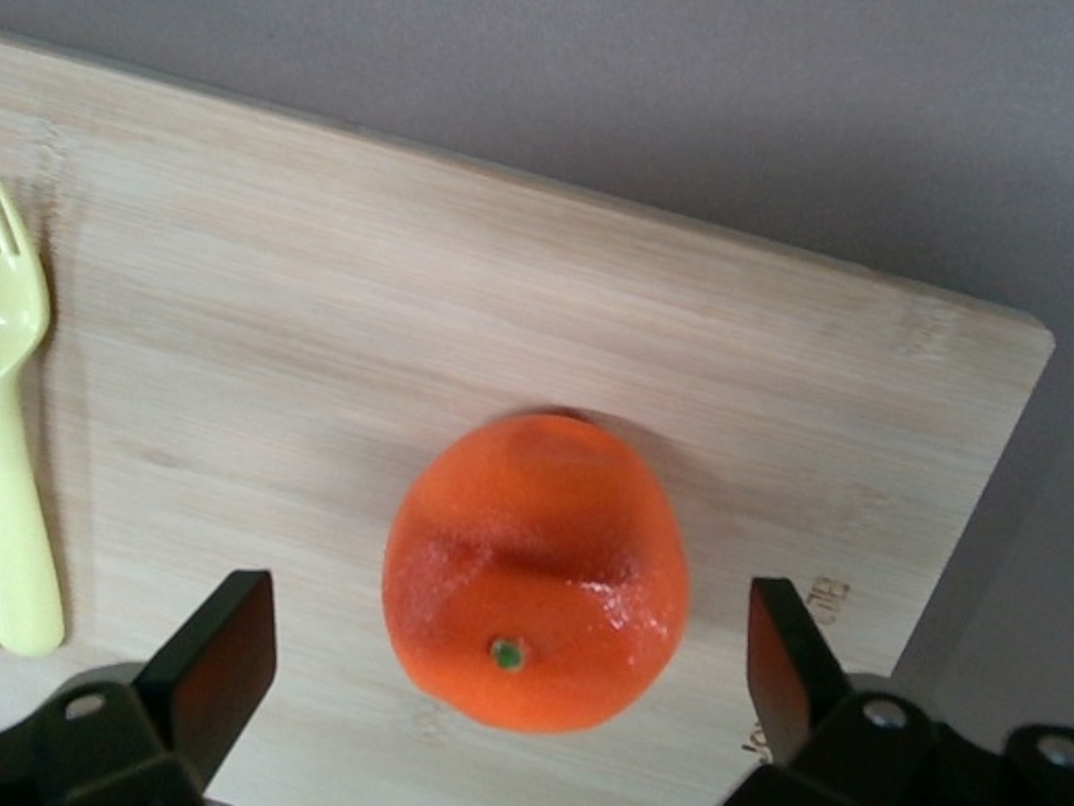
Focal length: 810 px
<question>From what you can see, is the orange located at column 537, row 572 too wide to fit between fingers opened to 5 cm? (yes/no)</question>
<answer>Yes</answer>
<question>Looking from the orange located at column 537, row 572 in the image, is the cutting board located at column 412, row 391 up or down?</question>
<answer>Up</answer>
